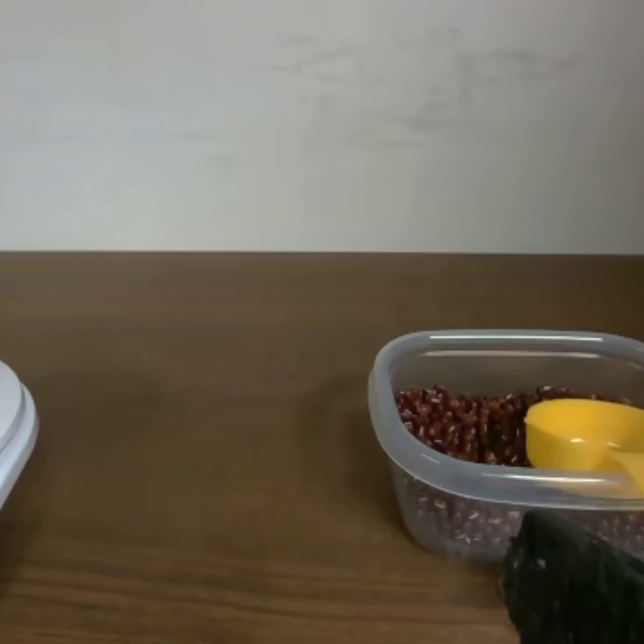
In order to align with the yellow scoop, should the arm translate left or right?
=> Right.
Question for the scene: gripper goes 30cm ahead in its facing direction — is the yellow scoop still beyond it?
=> No.
